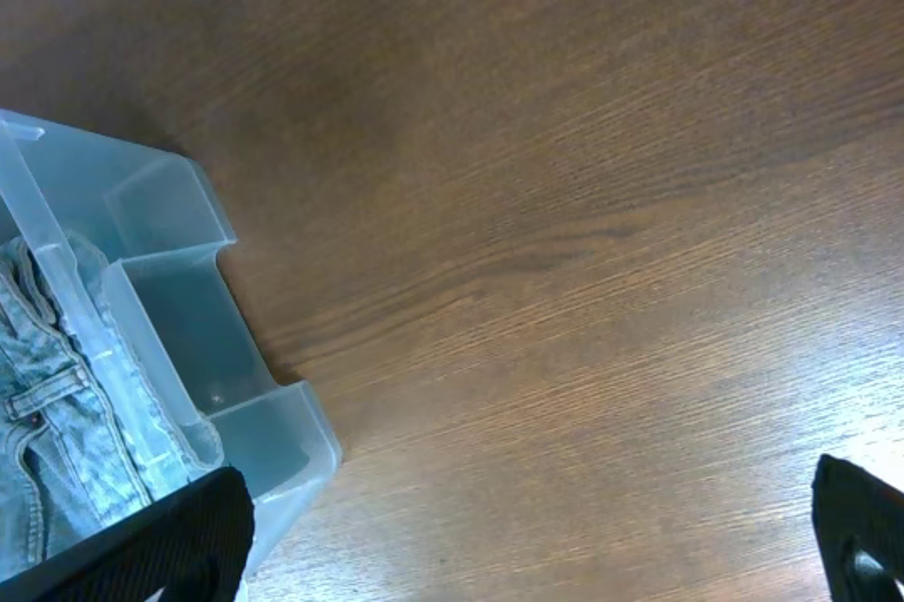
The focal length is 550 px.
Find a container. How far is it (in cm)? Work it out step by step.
Location: (76, 181)
Edges: (11, 112), (317, 493)
Size in the image = √((317 - 11)² + (493 - 112)²) = 489 px
Physical size ≈ 25.9 cm
Depth = focal length · physical size / size in the image = 550 · 25.9 / 489 = 29.1 cm
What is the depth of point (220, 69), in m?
0.35
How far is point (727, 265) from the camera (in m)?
0.30
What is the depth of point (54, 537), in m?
0.30
